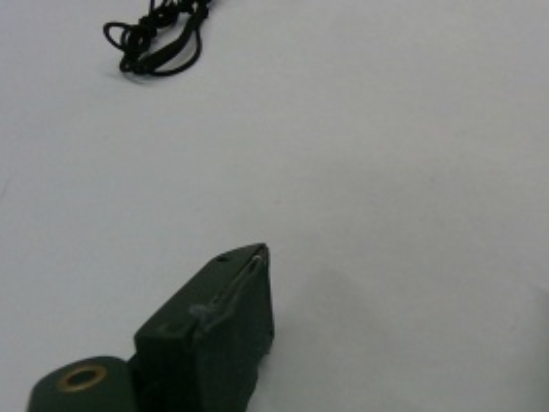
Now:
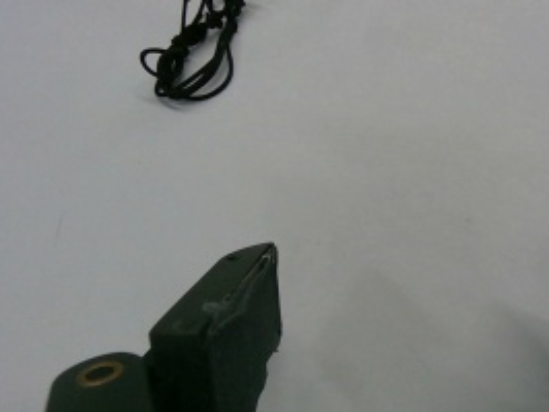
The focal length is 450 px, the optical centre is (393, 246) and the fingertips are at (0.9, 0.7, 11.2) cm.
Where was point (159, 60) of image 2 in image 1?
[124, 35]
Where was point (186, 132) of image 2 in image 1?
[148, 104]
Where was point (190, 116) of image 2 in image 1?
[155, 91]
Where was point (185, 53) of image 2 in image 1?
[153, 34]
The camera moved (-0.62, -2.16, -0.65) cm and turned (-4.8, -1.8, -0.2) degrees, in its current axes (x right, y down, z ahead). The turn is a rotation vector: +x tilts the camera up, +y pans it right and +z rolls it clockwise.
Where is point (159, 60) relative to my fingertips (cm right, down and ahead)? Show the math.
In image 1: (124, 35)
Lens distortion: small
Without the rotation = (124, 35) rotated by (4.8, 1.8, 0.2) degrees = (132, -9)
Shift in y = -9 − 60 = -69 px
Pixels from centre = -9 − 246 = -255 px
Depth = (focal length × move down − pixels from centre × move ahead) / shift = (450 × (-2.16) − (-255) × (-0.65)) / (-69) = (-972 − 165.75) / (-69) = -1137.75 / (-69) = 16.5 cm
Right of the camera = (x − centre x) × depth / focal length = (159 − 393) × 16.5 / 450 = -8.6 cm
Down from the camera = (y − centre y) × depth / focal length = (60 − 246) × 16.5 / 450 = -6.8 cm
Offset = (right, down, depth) − fingertips = (-8.6, -6.8, 16.5) − (0.9, 0.7, 11.2) = (-9.5, -7.5, 5.3) cm
Between the fingers? no
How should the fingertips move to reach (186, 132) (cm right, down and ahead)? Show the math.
In image 1: (148, 104)
Lens distortion: small
Without the rotation = (148, 104) rotated by (4.8, 1.8, 0.2) degrees = (159, 63)
Shift in y = 63 − 132 = -69 px
Pixels from centre = 63 − 246 = -183 px
Depth = (focal length × move down − pixels from centre × move ahead) / shift = (450 × (-2.16) − (-183) × (-0.65)) / (-69) = (-972 − 118.95) / (-69) = -1090.95 / (-69) = 15.8 cm
Right of the camera = (x − centre x) × depth / focal length = (186 − 393) × 15.8 / 450 = -7.3 cm
Down from the camera = (y − centre y) × depth / focal length = (132 − 246) × 15.8 / 450 = -4.0 cm
Offset = (right, down, depth) − fingertips = (-7.3, -4.0, 15.8) − (0.9, 0.7, 11.2) = (-8.2, -4.7, 4.6) cm
Between the fingers? no
